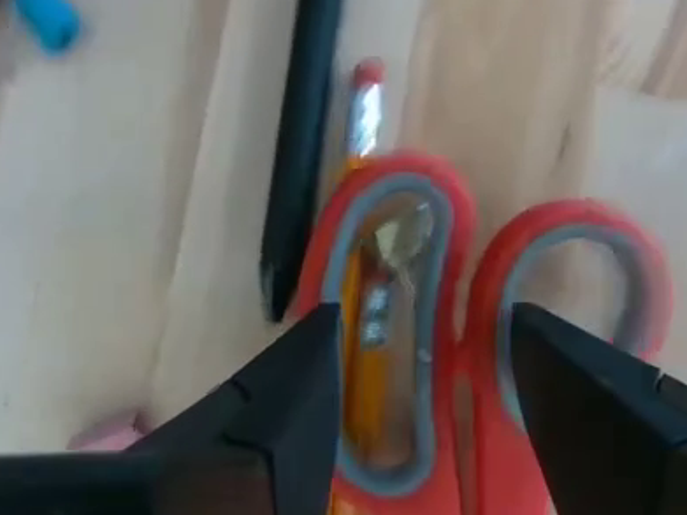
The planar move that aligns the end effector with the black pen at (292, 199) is 31 millimeters to the left and 19 millimeters up.
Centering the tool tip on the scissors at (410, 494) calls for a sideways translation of 5 millimeters to the left.
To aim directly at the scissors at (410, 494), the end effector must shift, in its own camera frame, down.
